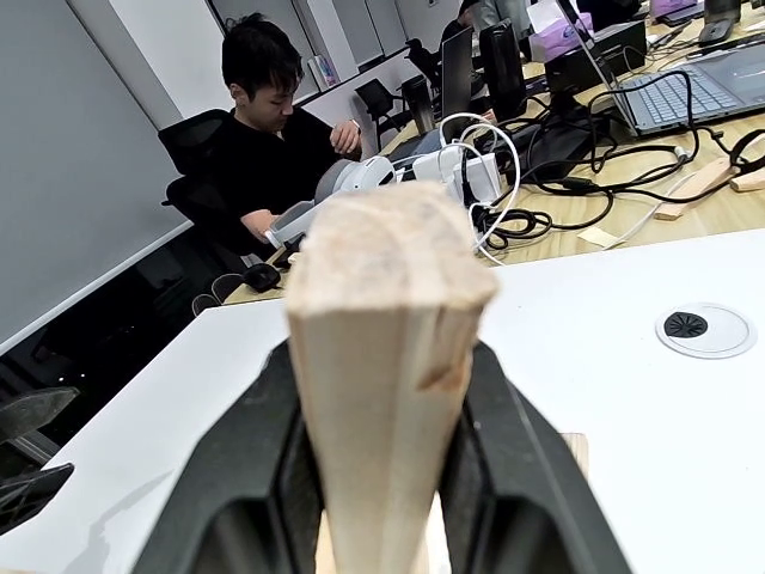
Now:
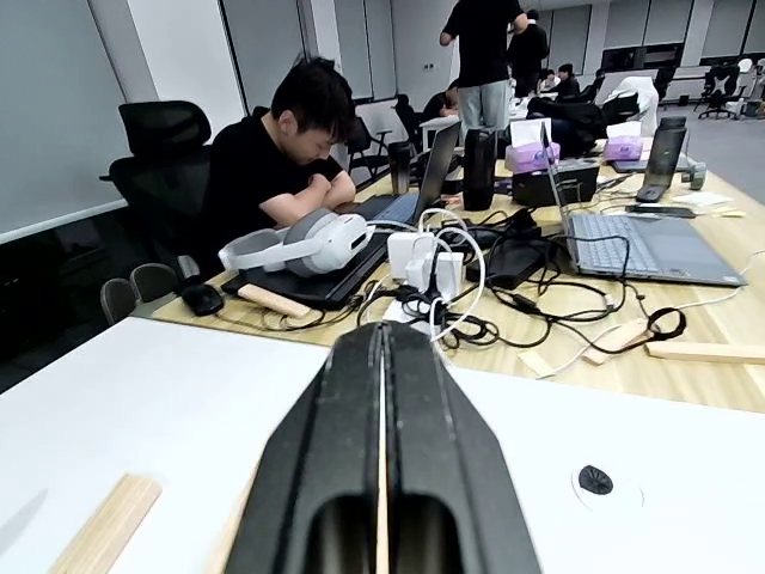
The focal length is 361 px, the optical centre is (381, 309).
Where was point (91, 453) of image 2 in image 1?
[195, 414]
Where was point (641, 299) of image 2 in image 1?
[718, 138]
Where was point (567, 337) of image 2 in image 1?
[633, 203]
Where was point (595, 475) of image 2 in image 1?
[685, 320]
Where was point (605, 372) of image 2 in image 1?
[684, 222]
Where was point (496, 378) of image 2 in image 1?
[555, 262]
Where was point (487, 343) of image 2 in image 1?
[539, 234]
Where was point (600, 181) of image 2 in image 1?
[651, 40]
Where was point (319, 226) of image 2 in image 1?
[343, 177]
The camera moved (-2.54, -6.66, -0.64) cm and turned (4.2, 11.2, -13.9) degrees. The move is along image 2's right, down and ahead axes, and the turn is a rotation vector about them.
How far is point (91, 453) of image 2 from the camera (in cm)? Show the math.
Same point in image 1: (195, 414)
Lens distortion: small
With the camera's turn undone = (195, 414) rotated by (-4.2, -11.2, 13.9) degrees = (61, 395)
Parallax in y = 395 − 453 = -58 px
Pixels from centre = 395 − 309 = 86 px
Depth = (focal length × move down − pixels from centre × move ahead) ÷ parallax = (361 × (-6.66) − 86 × (-0.64)) ÷ (-58) = (-2404.26 − (-55.04)) ÷ (-58) = -2349.22 ÷ (-58) = 40.5 cm
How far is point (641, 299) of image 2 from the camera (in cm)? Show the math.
Same point in image 1: (718, 138)
Lens distortion: small
With the camera's turn undone = (718, 138) rotated by (-4.2, -11.2, 13.9) degrees = (622, 254)
Parallax in y = 254 − 299 = -45 px
Pixels from centre = 254 − 309 = -55 px
Depth = (focal length × move down − pixels from centre × move ahead) ÷ parallax = (361 × (-6.66) − (-55) × (-0.64)) ÷ (-45) = (-2404.26 − 35.2) ÷ (-45) = -2439.46 ÷ (-45) = 54.2 cm
